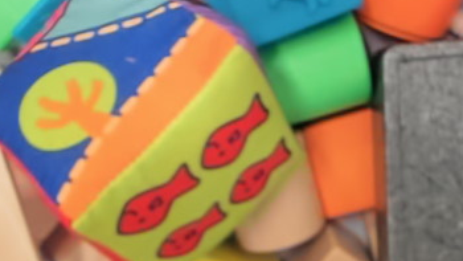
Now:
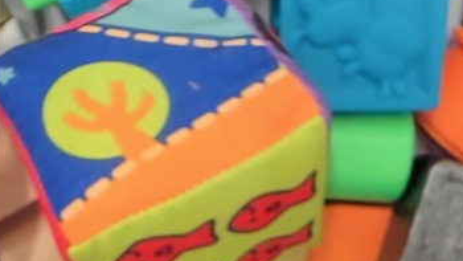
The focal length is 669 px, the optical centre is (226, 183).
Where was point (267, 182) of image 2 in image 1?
[216, 116]
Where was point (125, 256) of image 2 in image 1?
[123, 217]
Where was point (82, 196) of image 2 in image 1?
[68, 179]
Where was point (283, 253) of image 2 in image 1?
[272, 176]
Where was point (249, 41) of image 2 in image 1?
[167, 7]
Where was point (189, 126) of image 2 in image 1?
[135, 93]
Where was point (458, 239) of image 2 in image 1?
[431, 110]
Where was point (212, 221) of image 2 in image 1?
[184, 165]
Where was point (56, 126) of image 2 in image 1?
[33, 133]
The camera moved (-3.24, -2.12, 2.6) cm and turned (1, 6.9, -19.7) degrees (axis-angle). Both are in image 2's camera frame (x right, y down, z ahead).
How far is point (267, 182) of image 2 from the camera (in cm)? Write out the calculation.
Same point in image 1: (216, 116)
Lens distortion: small
Without the rotation = (216, 116) rotated by (-1, -6.9, 19.7) degrees = (158, 114)
Disparity in x = 158 - 267 = -109 px
Pixels from centre = 158 - 226 = -68 px
Depth = (focal length * move right - pixels from centre * move ahead) / disparity = (669 * (-3.24) - (-68) * 2.6) / (-109) = (-2167.56 - (-176.8)) / (-109) = -1990.76 / (-109) = 18.3 cm
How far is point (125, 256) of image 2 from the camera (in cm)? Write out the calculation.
Same point in image 1: (123, 217)
Lens distortion: small
Without the rotation = (123, 217) rotated by (-1, -6.9, 19.7) degrees = (32, 178)
Disparity in x = 32 - 125 = -93 px
Pixels from centre = 32 - 226 = -194 px
Depth = (focal length * move right - pixels from centre * move ahead) / disparity = (669 * (-3.24) - (-194) * 2.6) / (-93) = (-2167.56 - (-504.4)) / (-93) = -1663.16 / (-93) = 17.9 cm
